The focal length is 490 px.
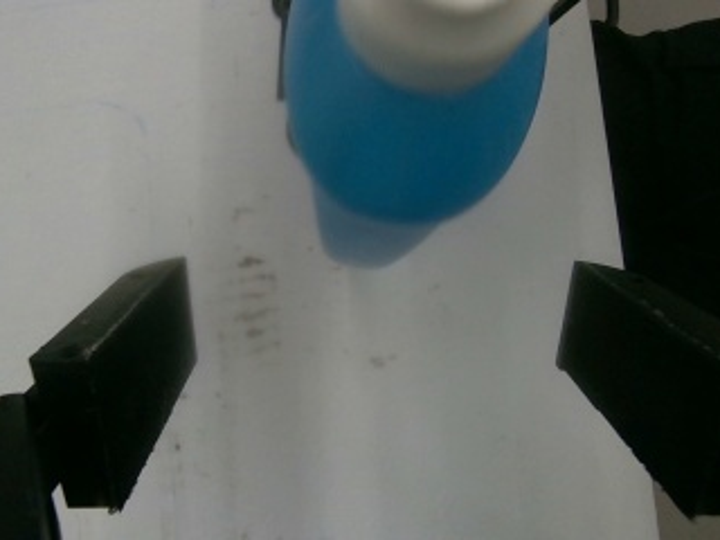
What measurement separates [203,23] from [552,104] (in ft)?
0.777

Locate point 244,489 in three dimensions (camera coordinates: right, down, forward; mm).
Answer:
(-72, 135, 295)

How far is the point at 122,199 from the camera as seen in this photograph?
0.306 m

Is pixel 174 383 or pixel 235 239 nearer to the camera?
pixel 174 383

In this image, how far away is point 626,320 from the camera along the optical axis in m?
0.087

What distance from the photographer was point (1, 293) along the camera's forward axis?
0.297m

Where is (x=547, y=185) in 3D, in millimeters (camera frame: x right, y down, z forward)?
(119, -54, 320)

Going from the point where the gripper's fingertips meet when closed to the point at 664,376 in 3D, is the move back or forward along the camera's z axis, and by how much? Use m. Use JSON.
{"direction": "back", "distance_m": 0.034}

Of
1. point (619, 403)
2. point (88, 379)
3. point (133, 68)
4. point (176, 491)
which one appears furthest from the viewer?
point (133, 68)

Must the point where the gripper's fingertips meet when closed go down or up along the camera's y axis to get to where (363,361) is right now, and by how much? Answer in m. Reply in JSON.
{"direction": "down", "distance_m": 0.050}

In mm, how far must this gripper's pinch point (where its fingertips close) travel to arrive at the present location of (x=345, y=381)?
201

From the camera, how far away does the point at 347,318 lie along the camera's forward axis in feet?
1.007

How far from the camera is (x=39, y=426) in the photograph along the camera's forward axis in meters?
0.066

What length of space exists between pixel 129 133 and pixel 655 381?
1.057 ft

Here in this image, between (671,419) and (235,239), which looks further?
(235,239)

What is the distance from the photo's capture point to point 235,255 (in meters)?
0.307

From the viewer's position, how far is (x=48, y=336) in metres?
0.296

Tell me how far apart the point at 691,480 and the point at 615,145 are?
1.387 feet

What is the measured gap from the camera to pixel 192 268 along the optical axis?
11.99 inches

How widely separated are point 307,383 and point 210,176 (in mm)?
147

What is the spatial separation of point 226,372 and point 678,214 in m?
0.407

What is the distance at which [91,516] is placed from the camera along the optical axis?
0.289 m

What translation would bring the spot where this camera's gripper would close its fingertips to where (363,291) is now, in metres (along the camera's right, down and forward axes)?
(-0.001, 0.007, 0.196)

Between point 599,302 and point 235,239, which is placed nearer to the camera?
point 599,302

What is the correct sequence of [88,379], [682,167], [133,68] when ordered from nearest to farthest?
1. [88,379]
2. [133,68]
3. [682,167]

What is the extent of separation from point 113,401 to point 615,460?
321 mm

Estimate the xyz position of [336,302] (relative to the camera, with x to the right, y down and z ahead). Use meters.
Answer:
(-0.015, 0.021, 0.307)
